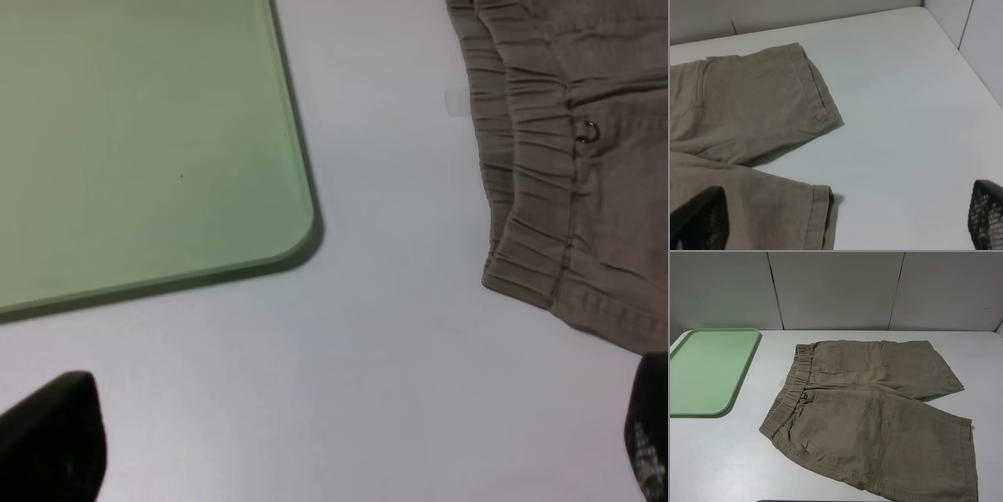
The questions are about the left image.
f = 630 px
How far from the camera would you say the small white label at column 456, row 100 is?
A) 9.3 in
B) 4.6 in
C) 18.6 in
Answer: C)
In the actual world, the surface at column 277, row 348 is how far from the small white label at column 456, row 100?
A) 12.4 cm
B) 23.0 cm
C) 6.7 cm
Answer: B)
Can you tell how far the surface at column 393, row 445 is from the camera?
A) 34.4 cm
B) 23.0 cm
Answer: A)
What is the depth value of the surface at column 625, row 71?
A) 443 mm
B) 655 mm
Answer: A)
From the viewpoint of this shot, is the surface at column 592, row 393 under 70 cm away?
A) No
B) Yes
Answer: B)
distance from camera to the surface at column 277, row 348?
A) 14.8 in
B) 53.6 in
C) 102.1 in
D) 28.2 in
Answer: A)
